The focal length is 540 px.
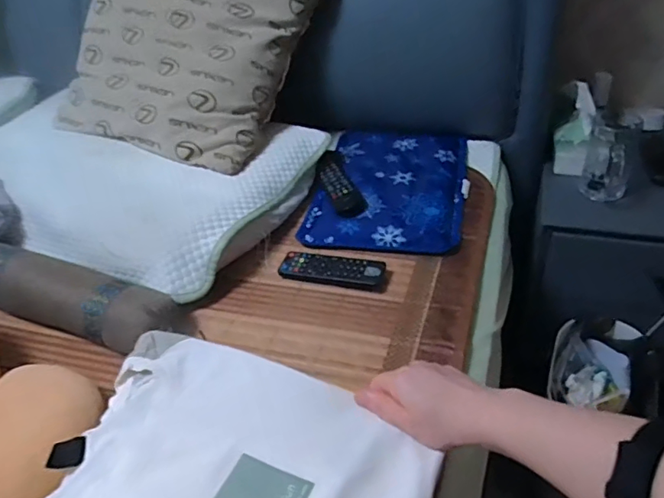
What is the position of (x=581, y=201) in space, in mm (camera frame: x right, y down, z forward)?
(463, -88, 971)

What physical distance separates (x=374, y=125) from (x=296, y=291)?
47.7cm

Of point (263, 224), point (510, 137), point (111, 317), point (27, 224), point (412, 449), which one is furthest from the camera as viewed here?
point (510, 137)

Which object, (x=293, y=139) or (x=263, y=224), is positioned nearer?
(x=263, y=224)

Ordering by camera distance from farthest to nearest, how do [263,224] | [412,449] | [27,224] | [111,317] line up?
[27,224] > [263,224] > [111,317] > [412,449]

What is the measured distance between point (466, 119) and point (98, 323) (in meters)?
0.73

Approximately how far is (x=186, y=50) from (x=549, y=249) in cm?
72.1

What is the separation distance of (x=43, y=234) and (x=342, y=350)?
1.732 feet

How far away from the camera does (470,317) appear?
26.62 inches

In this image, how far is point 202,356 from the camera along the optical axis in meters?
0.49

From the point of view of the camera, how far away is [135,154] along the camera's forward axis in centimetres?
93.8

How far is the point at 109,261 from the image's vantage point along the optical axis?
77.8cm

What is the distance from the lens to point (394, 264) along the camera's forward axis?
0.78 meters

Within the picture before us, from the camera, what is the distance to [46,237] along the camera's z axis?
861 mm

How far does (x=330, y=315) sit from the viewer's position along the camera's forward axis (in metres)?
0.71

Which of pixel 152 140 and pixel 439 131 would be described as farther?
pixel 439 131

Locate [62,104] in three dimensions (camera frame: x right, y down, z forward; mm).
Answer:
(-511, -275, 1057)

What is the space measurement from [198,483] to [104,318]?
1.109 feet

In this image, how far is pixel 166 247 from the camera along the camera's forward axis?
2.511 feet

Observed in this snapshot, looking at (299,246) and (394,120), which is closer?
(299,246)

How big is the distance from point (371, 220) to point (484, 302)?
0.730 ft

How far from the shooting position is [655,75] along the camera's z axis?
1168mm

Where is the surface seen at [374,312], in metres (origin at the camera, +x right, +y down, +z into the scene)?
(0.057, 0.083, 0.703)
